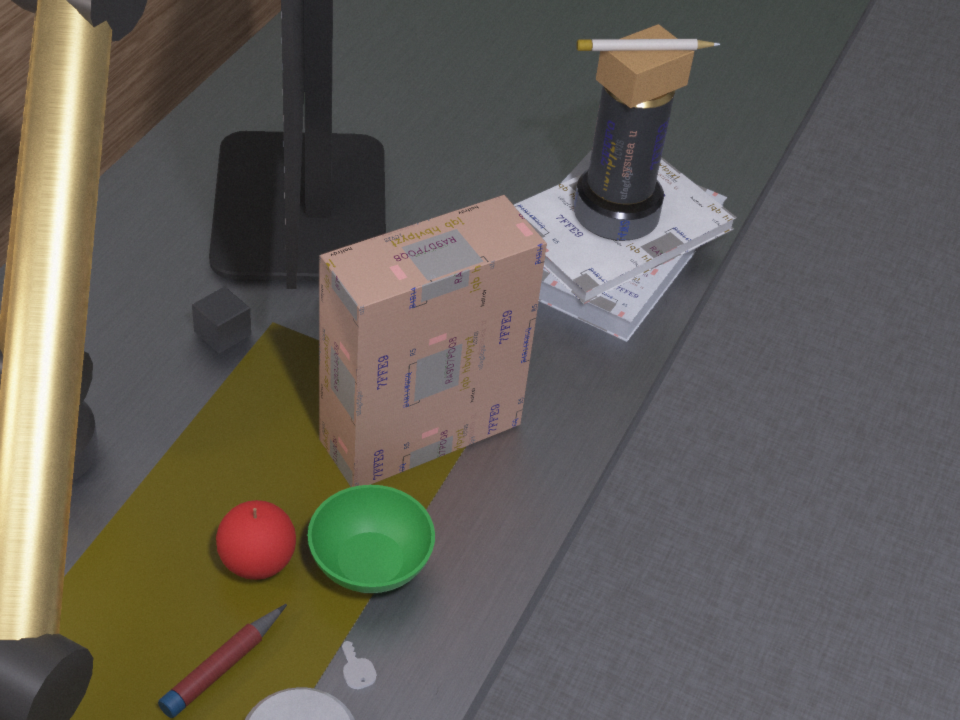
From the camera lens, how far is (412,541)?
1.23 meters

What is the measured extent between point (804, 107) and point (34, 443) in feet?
3.38

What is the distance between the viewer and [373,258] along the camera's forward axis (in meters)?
1.16

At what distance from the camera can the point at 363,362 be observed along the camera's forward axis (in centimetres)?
116.3

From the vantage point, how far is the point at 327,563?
1205 mm

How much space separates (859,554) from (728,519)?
19.3 centimetres

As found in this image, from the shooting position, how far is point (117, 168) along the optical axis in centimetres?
154.0

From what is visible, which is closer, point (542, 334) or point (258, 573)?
point (258, 573)

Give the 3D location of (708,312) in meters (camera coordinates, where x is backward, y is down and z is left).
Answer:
(-2.510, -0.079, -0.380)

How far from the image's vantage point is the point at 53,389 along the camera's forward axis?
1.00m

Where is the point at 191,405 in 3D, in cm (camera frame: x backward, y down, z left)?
(-132.7, 4.0, 25.4)

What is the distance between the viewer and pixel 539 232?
1.46 m

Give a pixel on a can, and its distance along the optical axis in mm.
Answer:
[628,148], 1388 mm

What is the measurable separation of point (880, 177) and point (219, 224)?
1665 millimetres

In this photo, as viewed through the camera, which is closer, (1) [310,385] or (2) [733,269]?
(1) [310,385]

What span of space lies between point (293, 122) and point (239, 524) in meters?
0.31

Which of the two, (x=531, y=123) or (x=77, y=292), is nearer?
(x=77, y=292)

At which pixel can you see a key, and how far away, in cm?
[357, 669], 115.2 cm

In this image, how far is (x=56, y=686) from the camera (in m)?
0.97
